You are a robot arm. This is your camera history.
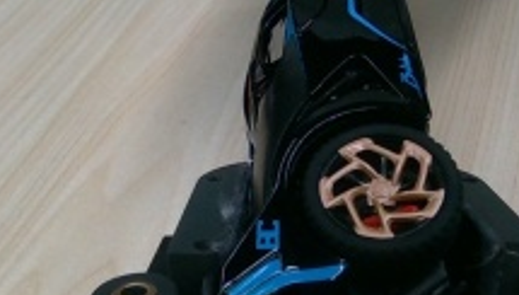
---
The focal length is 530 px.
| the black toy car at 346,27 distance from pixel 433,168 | 3 cm |
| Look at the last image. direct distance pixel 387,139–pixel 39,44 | 19 cm |
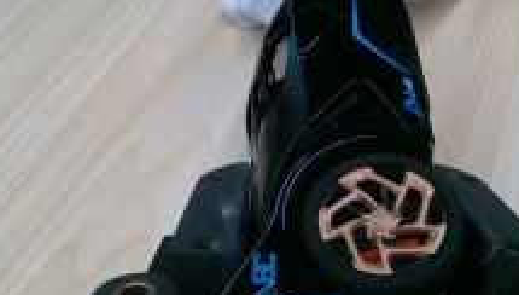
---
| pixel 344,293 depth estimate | 6 cm |
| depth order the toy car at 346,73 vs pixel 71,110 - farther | Pixel 71,110 |
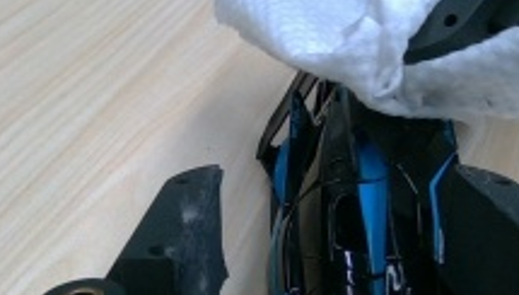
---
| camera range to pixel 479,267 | 8 cm |
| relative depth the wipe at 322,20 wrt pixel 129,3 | -14 cm |
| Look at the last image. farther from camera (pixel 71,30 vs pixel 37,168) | Pixel 71,30 |
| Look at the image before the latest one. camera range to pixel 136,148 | 18 cm |
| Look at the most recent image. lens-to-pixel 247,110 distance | 22 cm |
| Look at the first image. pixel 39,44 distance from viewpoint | 23 cm |
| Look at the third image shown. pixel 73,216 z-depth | 19 cm |
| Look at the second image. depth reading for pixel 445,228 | 6 cm |
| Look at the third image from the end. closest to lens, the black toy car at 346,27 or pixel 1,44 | The black toy car at 346,27 |
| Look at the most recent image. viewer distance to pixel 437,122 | 11 cm |
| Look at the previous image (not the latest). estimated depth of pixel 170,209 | 16 cm |
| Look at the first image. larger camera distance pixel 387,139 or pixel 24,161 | Pixel 24,161 |
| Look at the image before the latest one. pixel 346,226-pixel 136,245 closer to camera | Pixel 346,226 |
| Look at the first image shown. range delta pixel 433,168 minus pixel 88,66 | -14 cm |
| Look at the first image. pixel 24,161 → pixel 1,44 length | 7 cm |
